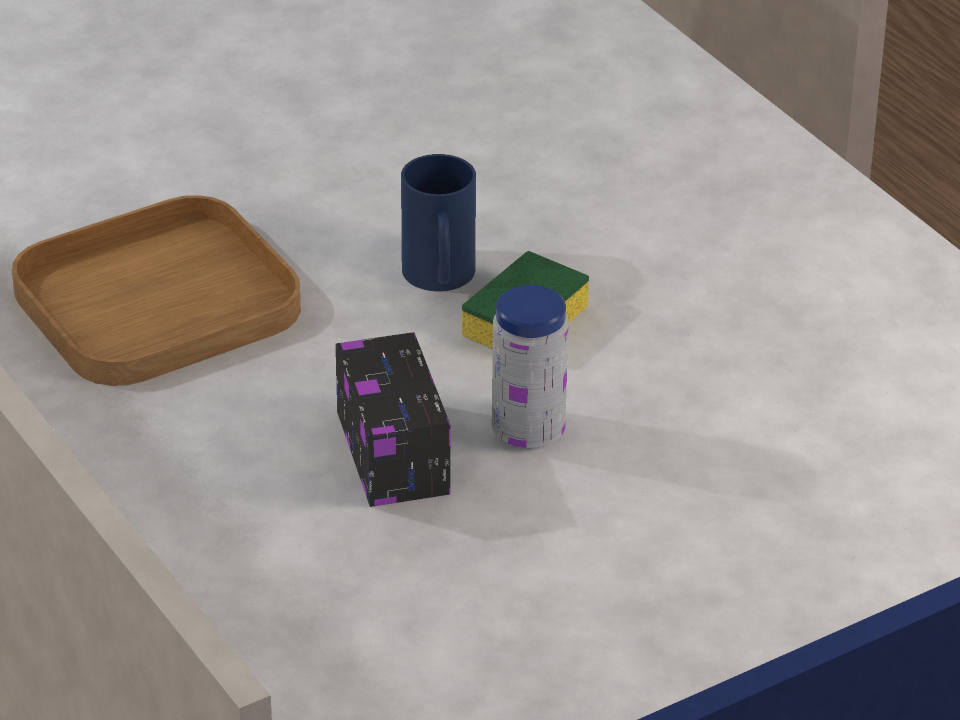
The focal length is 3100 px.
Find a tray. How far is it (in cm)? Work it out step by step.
Pixel: (155, 289)
Edges: (39, 328), (274, 250)
Span in pixels = sqrt((274 - 39)**2 + (328 - 250)**2) = 248 px
True span ~ 23.3 cm
Distance = focal length * true span / span in pixels = 3100 * 23.3 / 248 = 291.2 cm
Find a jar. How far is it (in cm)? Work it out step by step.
Pixel: (529, 367)
Edges: (527, 448), (531, 285)
Span in pixels = sqrt((531 - 527)**2 + (448 - 285)**2) = 163 px
True span ~ 14.5 cm
Distance = focal length * true span / span in pixels = 3100 * 14.5 / 163 = 275.8 cm
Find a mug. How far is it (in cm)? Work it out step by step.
Pixel: (438, 222)
Edges: (438, 154), (438, 290)
Span in pixels = 290 - 154 = 136 px
True span ~ 12.6 cm
Distance = focal length * true span / span in pixels = 3100 * 12.6 / 136 = 287.2 cm
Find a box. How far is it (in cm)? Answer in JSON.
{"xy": [393, 419], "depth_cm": 259.9}
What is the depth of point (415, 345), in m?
2.681
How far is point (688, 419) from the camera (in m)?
2.727
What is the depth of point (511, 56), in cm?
320.1
